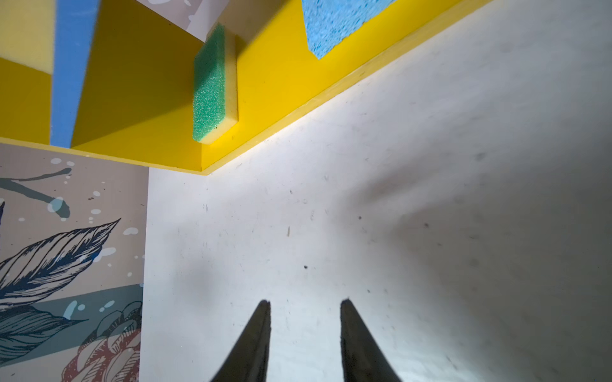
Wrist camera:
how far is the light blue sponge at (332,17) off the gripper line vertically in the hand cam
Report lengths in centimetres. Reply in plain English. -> 11.9 centimetres up in the tool frame.
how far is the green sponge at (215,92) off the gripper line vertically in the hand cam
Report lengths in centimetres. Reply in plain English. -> 7.2 centimetres up in the tool frame.
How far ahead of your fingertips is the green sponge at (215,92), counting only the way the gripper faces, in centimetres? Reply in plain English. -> Close to 19.0 centimetres.
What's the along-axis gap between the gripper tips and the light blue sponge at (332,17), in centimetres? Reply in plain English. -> That'd be 11.4 centimetres.
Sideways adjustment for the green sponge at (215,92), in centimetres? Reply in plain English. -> Something like 9.9 centimetres to the left.
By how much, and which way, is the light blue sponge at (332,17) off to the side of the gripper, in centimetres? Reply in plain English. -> Maybe 1.7 centimetres to the right.
